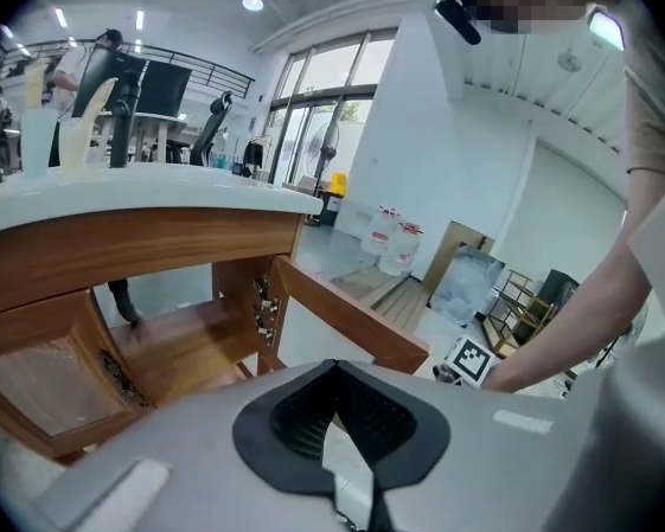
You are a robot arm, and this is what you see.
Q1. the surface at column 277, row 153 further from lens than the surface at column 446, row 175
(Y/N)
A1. Y

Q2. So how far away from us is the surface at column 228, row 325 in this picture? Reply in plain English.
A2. The estimated depth of the surface at column 228, row 325 from the camera is 0.42 meters.

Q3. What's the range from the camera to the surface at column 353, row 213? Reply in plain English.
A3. Looking through the camera, the surface at column 353, row 213 is about 2.60 meters away.

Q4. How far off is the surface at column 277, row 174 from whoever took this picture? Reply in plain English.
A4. The surface at column 277, row 174 lies at roughly 4.09 meters from the camera.

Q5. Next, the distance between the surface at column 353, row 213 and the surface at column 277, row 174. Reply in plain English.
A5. The actual distance between the surface at column 353, row 213 and the surface at column 277, row 174 is close to 2.68 meters.

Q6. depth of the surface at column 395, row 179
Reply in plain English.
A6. The distance from the camera to the surface at column 395, row 179 is 2.30 meters.

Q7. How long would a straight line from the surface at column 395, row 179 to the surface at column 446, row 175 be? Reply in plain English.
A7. The distance from the surface at column 395, row 179 to the surface at column 446, row 175 is 0.68 meters.

